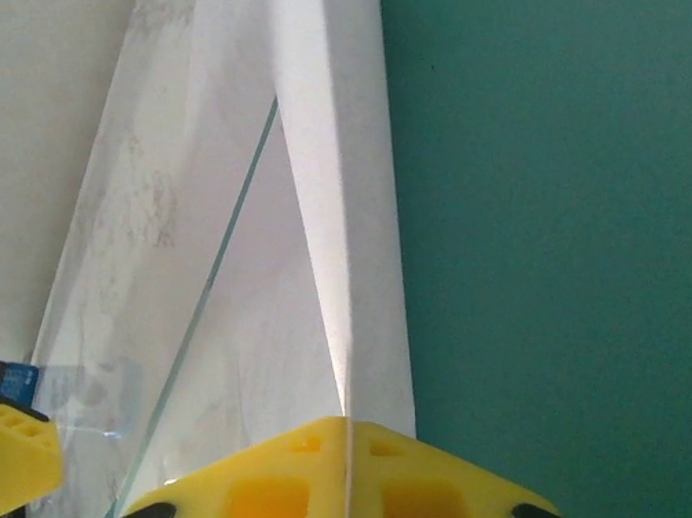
If the left and right halves of the photo were swapped, would the part of the bare teal cover near (578, 179) end up in the left half? Return JSON. Answer: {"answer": "yes"}
Pushing the bare teal cover near (578, 179) rightward: does that bring it nearer the image centre? Return JSON. Answer: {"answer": "no"}
